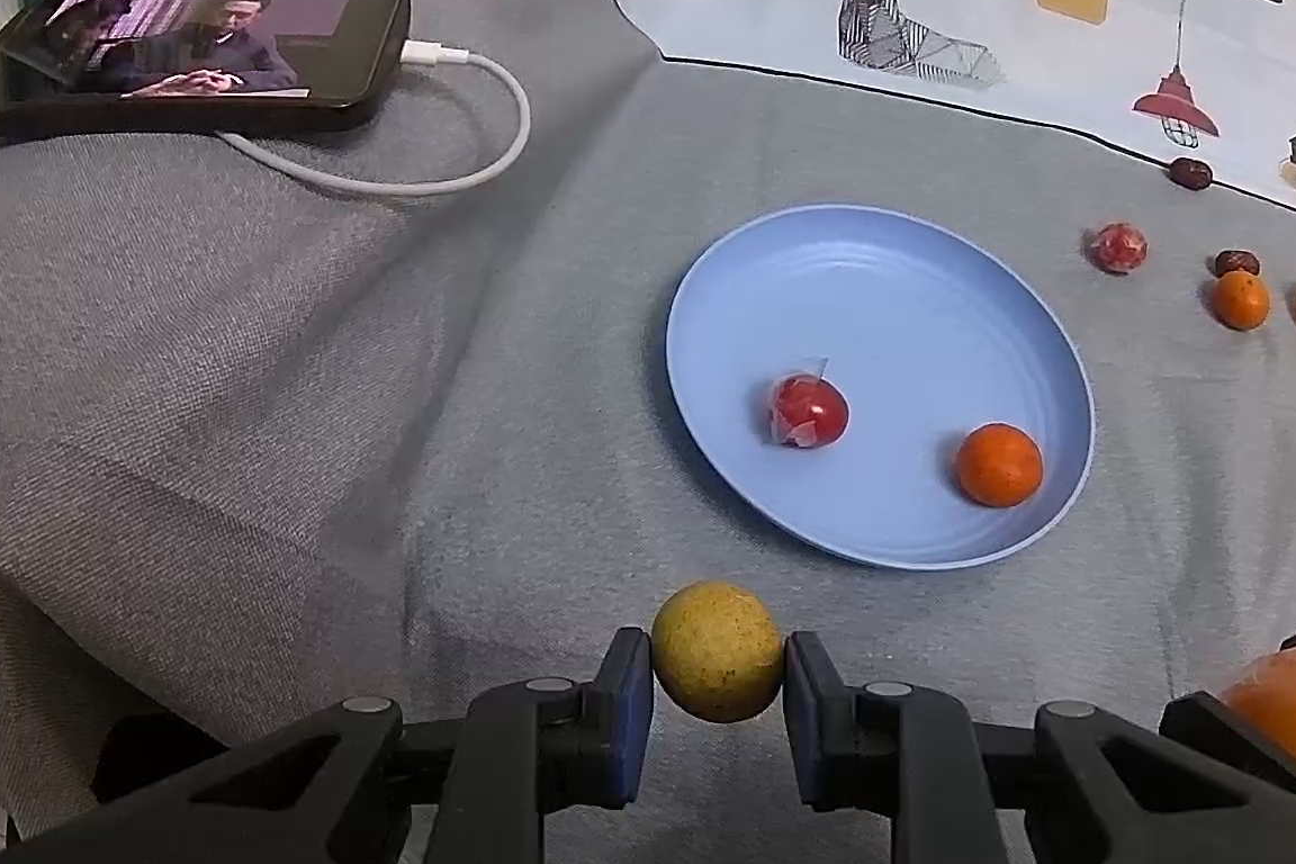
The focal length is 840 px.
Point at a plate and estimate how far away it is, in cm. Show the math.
Position in the image: (892, 282)
Edges: (703, 252), (1056, 523)
Size in pixels = √((1056 - 703)² + (523 - 252)²) = 445 px
Physical size ≈ 19.7 cm
Depth = focal length × physical size / size in pixels = 840 × 19.7 / 445 = 37.2 cm
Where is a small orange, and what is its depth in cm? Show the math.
Position in the image: (999, 465)
Edges: (999, 423), (999, 507)
Size in pixels = 507 - 423 = 84 px
Physical size ≈ 3.6 cm
Depth = focal length × physical size / size in pixels = 840 × 3.6 / 84 = 36.0 cm
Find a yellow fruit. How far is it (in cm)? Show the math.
Position in the image: (718, 650)
Edges: (717, 582), (717, 723)
Size in pixels = 723 - 582 = 141 px
Physical size ≈ 2.5 cm
Depth = focal length × physical size / size in pixels = 840 × 2.5 / 141 = 14.9 cm
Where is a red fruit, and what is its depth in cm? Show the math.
Position in the image: (808, 408)
Edges: (768, 411), (848, 411)
Size in pixels = 848 - 768 = 80 px
Physical size ≈ 3.4 cm
Depth = focal length × physical size / size in pixels = 840 × 3.4 / 80 = 35.7 cm
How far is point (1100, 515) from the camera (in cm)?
35.9
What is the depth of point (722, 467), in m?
0.316
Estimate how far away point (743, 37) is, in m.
0.525
